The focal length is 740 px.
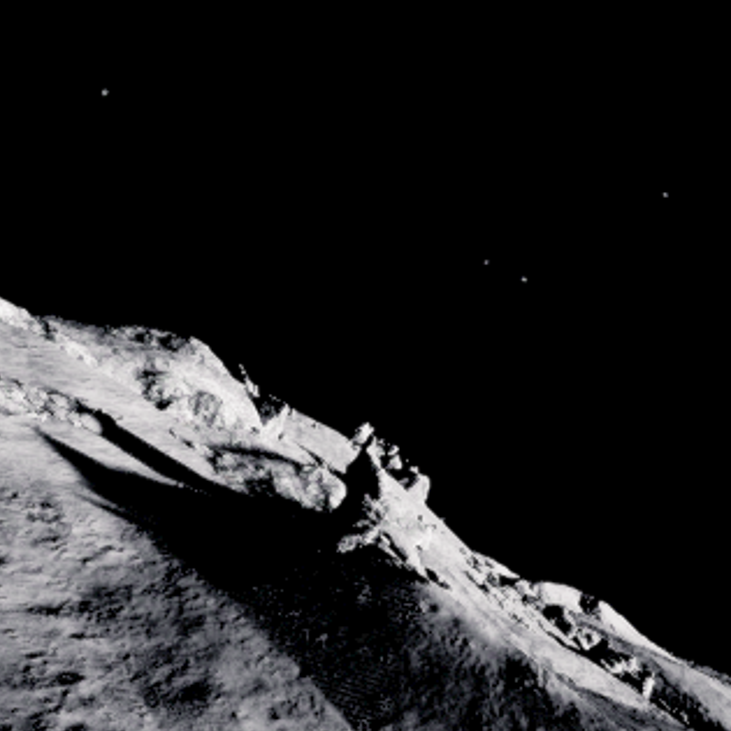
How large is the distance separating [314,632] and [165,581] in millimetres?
3753

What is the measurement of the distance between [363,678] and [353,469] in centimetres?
1476

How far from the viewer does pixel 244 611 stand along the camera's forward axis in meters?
17.6

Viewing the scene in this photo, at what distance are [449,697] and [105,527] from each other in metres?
9.81

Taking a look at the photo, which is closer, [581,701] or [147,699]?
[147,699]

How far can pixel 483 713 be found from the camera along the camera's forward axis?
16.1m

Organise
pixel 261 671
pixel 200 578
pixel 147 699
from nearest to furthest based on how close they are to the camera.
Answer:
pixel 147 699 → pixel 261 671 → pixel 200 578

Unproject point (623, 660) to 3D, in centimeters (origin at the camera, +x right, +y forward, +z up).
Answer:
(1631, 5461, -1947)

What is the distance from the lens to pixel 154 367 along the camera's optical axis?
4213 cm

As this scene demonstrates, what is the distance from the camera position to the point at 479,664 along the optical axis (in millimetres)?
18058

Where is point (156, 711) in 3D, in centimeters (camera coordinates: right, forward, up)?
(-342, 1181, -554)

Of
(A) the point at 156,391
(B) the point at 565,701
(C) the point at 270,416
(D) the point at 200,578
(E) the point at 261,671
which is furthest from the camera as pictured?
(C) the point at 270,416

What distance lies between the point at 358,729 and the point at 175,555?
7857 millimetres

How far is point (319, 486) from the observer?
37.7 metres

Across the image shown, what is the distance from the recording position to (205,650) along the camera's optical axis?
48.2 ft

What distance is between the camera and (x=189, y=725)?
1176cm

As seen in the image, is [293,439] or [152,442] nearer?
[152,442]

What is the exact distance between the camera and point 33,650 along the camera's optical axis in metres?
11.7

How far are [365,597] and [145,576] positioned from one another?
5835mm

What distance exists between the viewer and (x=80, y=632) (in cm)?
1337

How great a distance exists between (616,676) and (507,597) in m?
22.3

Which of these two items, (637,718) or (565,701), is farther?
(637,718)

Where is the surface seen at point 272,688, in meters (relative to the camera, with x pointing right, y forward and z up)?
(-1.89, 14.35, -6.11)
